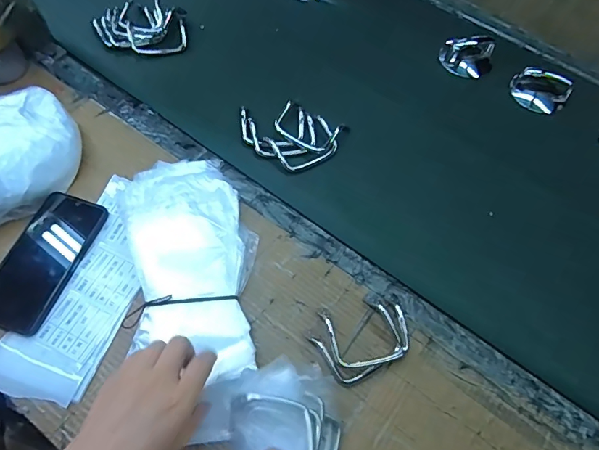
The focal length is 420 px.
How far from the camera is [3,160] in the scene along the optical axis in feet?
1.586

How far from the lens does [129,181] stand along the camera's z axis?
0.556 metres

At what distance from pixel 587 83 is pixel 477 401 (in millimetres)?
542

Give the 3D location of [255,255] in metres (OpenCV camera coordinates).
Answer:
(-0.053, 0.037, 0.512)

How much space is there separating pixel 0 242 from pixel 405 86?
62.1 centimetres

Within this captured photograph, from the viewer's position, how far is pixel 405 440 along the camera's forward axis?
434 millimetres

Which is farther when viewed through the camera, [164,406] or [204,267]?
[204,267]

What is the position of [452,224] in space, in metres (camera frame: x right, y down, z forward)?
(0.223, -0.001, 0.621)

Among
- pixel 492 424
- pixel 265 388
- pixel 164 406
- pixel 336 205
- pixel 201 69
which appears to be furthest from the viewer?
pixel 201 69

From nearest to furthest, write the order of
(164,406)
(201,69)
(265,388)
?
(164,406) → (265,388) → (201,69)

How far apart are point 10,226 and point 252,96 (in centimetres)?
38.2

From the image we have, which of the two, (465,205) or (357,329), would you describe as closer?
(357,329)

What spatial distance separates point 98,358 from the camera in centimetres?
44.9

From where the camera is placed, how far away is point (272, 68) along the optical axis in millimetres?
700

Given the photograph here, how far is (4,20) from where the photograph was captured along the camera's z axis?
564 millimetres

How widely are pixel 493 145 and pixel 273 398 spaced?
1.655 ft

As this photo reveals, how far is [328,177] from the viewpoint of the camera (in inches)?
23.19

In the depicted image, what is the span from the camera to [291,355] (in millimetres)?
463

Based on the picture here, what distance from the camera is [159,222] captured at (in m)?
0.489

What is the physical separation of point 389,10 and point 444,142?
11.17 inches

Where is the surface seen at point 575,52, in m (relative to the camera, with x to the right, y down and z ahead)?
(0.478, -0.298, 0.735)

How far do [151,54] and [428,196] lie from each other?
47.9 centimetres
